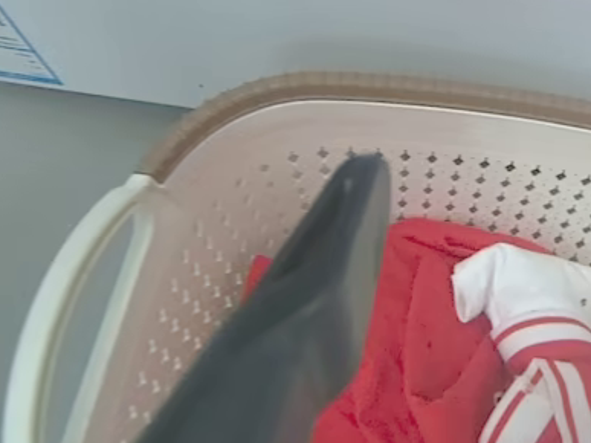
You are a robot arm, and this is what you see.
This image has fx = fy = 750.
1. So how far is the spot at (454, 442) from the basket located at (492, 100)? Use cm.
~15 centimeters
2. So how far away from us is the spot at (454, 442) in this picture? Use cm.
~32 centimeters
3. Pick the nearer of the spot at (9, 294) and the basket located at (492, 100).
the basket located at (492, 100)
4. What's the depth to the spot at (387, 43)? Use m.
~0.35 meters
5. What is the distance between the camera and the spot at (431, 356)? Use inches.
~13 inches
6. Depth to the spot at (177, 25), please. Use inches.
~15 inches
